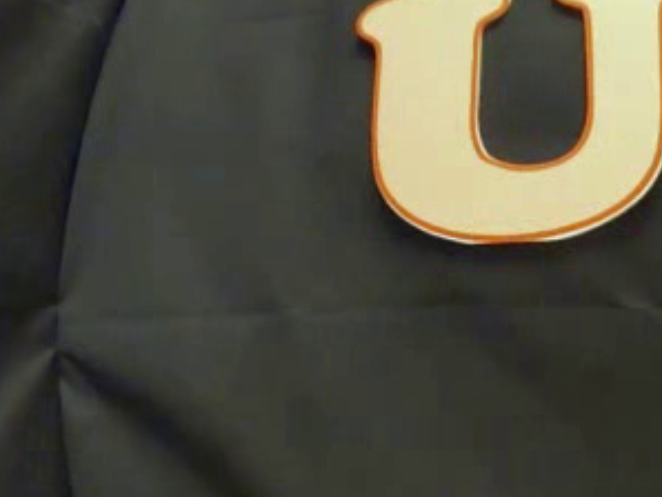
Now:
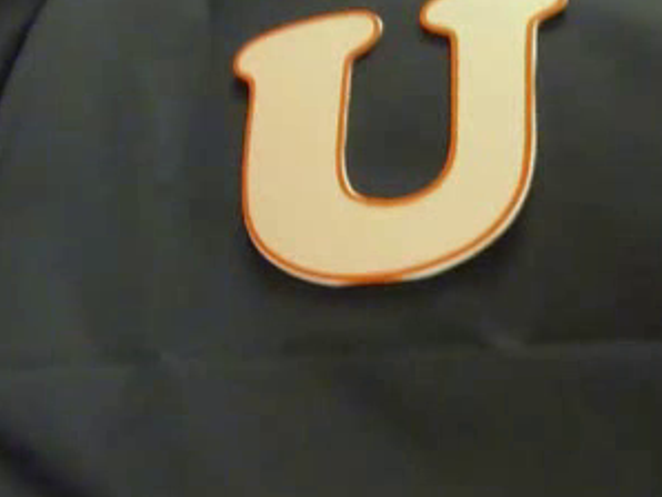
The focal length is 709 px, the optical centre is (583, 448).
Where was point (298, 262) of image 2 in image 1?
[433, 222]
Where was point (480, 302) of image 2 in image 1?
[614, 266]
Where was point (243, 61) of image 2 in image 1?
[366, 23]
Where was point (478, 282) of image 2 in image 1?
[612, 247]
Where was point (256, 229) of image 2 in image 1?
[388, 188]
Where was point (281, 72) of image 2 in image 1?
[407, 35]
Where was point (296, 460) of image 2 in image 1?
[429, 412]
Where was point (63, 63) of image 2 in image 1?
[170, 20]
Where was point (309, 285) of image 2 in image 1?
[444, 243]
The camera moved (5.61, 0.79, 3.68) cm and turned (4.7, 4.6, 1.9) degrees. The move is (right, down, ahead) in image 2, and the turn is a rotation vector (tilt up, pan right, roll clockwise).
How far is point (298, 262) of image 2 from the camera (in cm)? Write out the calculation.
In image 1: (433, 222)
Lens distortion: too large to triangulate
Depth ≈ 53.8 cm
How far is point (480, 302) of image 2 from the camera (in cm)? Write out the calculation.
In image 1: (614, 266)
Lens distortion: too large to triangulate
Depth ≈ 54.3 cm
